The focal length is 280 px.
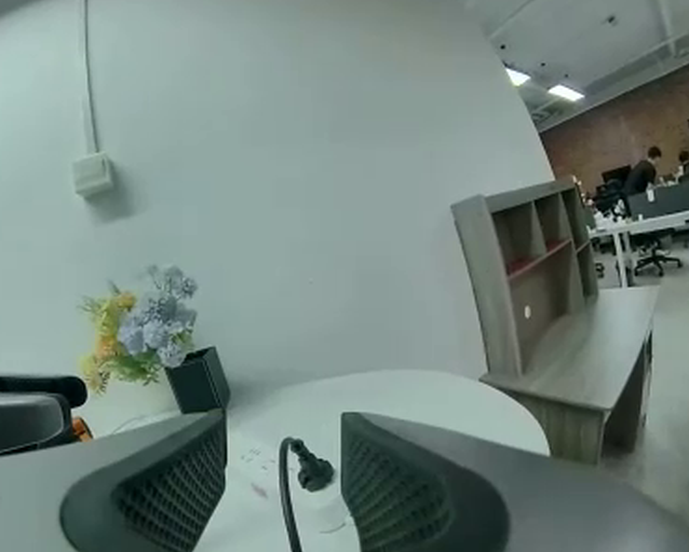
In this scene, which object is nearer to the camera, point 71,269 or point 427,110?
point 71,269

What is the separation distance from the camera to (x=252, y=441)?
0.328 m

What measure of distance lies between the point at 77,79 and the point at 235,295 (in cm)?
78.3

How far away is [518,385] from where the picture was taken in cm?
89.2

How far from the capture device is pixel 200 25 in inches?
25.12

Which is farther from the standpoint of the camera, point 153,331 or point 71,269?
point 71,269

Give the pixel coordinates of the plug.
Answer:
(311, 467)

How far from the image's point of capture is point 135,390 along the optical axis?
1.652ft

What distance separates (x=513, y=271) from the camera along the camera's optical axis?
96.5 centimetres

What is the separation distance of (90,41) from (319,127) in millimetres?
779

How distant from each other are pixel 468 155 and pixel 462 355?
2.551 ft

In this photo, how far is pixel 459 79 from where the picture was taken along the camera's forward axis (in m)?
1.186

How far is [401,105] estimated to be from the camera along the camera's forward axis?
96.7 cm

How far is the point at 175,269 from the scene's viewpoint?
429 mm

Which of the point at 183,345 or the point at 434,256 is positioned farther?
the point at 434,256

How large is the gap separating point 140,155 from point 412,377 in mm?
788

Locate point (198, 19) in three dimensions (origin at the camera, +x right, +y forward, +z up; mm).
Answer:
(-422, 636, 847)

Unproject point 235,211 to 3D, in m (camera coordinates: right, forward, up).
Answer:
(-0.267, 0.654, 0.163)
